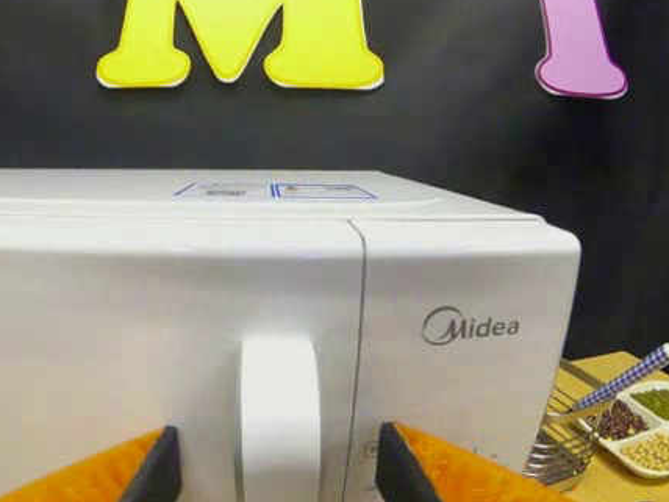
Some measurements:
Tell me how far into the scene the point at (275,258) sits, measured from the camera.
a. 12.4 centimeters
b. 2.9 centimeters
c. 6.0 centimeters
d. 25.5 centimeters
a. 12.4 centimeters
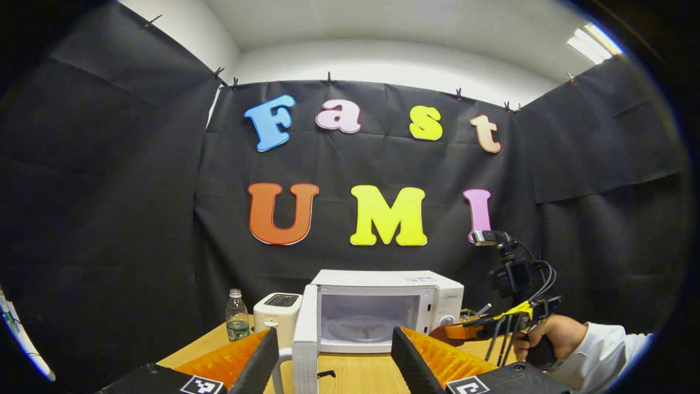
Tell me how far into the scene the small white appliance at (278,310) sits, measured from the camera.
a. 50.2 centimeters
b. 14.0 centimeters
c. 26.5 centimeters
a. 50.2 centimeters
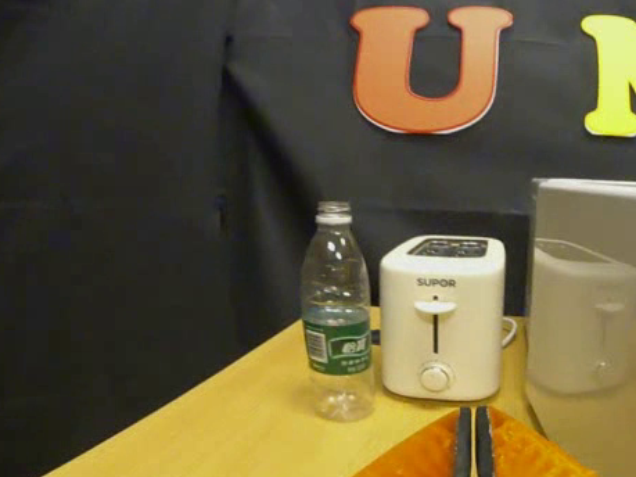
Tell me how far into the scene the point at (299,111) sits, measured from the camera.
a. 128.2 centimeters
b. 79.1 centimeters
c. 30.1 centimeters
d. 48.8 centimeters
b. 79.1 centimeters
